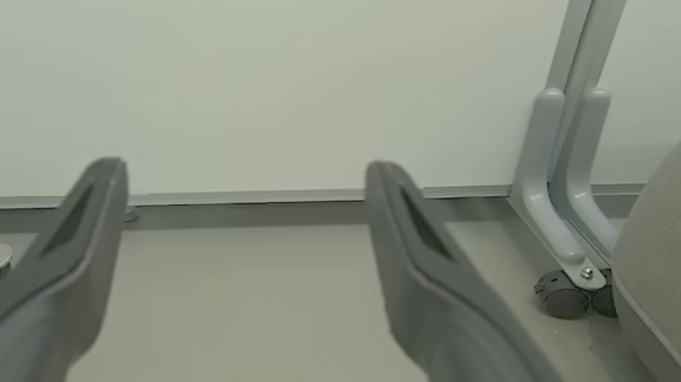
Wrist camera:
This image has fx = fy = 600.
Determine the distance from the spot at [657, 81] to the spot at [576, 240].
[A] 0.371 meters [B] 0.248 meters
B
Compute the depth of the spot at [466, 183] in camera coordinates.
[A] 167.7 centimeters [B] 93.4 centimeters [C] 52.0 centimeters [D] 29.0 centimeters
B
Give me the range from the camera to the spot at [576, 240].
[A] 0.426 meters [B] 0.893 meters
B
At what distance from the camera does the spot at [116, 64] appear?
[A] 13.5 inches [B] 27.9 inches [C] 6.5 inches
B
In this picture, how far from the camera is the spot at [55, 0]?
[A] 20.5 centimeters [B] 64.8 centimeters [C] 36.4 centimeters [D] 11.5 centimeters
B
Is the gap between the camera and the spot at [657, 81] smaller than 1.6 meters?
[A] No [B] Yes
B
